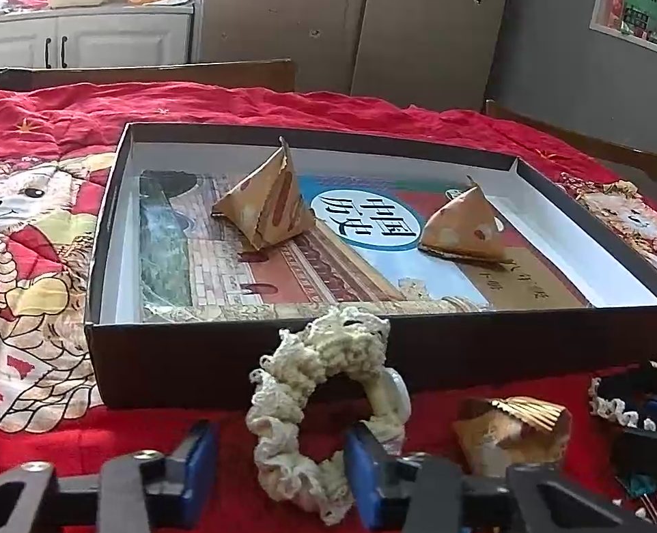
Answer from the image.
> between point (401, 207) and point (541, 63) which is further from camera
Point (541, 63).
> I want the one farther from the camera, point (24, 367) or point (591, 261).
Point (591, 261).
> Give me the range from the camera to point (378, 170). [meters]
Around 0.382 meters.
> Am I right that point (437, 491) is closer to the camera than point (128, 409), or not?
Yes.
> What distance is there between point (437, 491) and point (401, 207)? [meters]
Around 0.280 meters.
